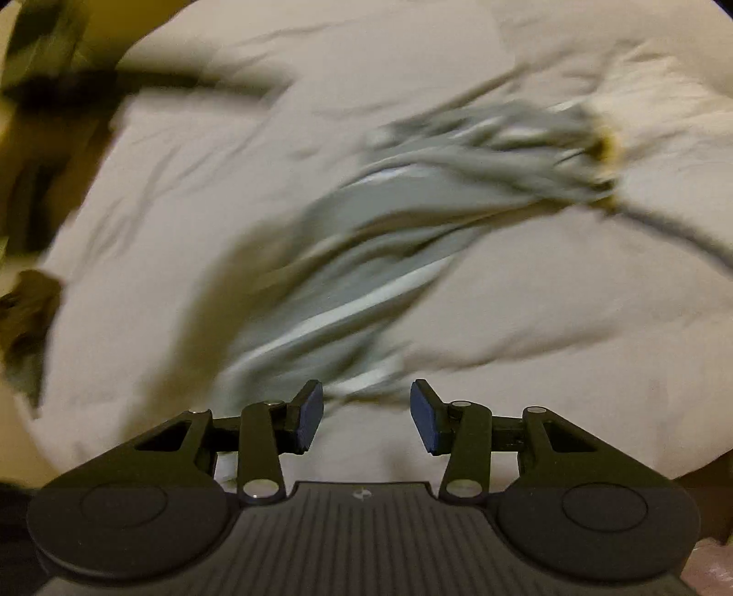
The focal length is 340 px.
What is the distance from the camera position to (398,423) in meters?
0.280

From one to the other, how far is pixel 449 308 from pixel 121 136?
75.0 centimetres

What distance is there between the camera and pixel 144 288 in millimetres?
405

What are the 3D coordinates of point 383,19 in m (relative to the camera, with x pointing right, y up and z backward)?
(0.035, 0.445, -0.374)

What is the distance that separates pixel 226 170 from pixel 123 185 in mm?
284

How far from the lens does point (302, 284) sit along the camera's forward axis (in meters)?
0.319

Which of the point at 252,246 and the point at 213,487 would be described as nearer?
the point at 213,487

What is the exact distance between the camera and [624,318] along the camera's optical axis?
23.1 centimetres

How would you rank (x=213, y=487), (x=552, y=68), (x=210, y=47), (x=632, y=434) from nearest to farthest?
1. (x=213, y=487)
2. (x=632, y=434)
3. (x=552, y=68)
4. (x=210, y=47)

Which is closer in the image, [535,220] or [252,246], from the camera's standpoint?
[535,220]

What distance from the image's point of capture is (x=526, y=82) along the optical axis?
0.293m

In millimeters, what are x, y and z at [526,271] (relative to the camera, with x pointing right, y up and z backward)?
(141, 34, -262)

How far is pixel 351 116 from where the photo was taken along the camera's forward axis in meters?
0.349

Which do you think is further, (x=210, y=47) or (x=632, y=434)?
(x=210, y=47)

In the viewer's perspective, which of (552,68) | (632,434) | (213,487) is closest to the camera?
(213,487)

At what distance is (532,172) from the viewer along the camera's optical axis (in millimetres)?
269

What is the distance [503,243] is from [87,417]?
631 millimetres

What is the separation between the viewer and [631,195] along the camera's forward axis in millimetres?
226

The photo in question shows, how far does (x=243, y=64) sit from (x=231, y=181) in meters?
0.283

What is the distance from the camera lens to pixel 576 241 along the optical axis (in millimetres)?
253

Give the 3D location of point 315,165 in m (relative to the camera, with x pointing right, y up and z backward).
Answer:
(-0.050, 0.159, -0.345)

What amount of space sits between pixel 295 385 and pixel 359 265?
12.7 centimetres
